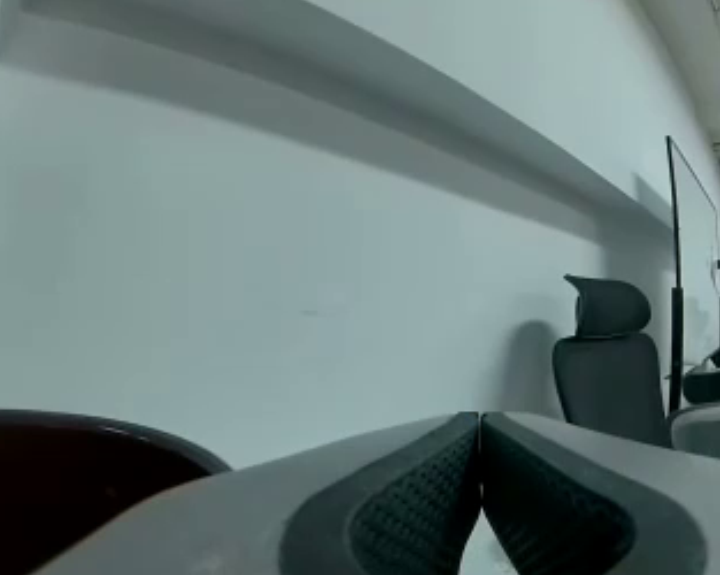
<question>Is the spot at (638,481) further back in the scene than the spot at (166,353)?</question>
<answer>no</answer>
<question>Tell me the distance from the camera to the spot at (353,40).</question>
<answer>483 millimetres</answer>
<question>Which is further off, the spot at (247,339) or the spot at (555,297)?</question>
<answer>the spot at (555,297)</answer>
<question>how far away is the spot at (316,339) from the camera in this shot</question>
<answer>609 millimetres</answer>
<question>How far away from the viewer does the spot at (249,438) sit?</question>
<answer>557 millimetres</answer>
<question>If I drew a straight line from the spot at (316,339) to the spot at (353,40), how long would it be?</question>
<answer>492 millimetres</answer>
